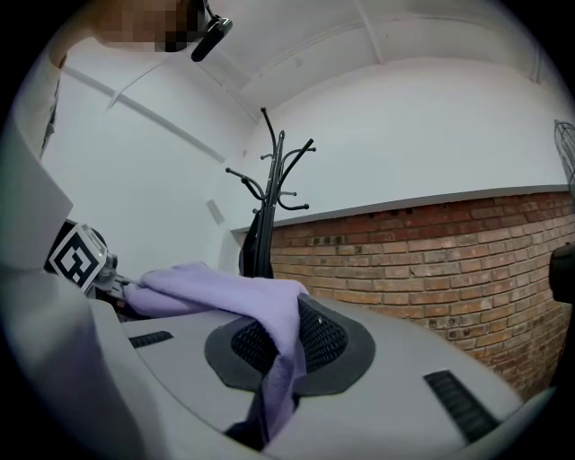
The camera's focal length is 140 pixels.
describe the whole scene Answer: A fisheye view of an indoor space, with a light purple cloth lying across a pale grey surface that has dark vented panels. A black coat rack stands behind it, near white walls and a section of exposed brick. A black-and-white square marker is on the left, and a pixelated patch covers part of the top left.
I need the actual distance from the spot at pixel (307, 154) to the coat rack at (266, 207), not the on-screen one. (in cm) Answer: 59.2
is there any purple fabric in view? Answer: Yes, a light purple cloth.
Depth to the spot at pixel (252, 112), please. (in cm) Answer: 150.2
Checking: how far is the coat rack at (266, 207) from my camera right now (cm)? Answer: 43.8
quick q: the spot at pixel (184, 259) under 200cm from the cam? Answer: yes
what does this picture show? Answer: A light purple cloth draped over a dark vented panel on a pale grey surface, with a black coat rack and a brick and white wall behind it.
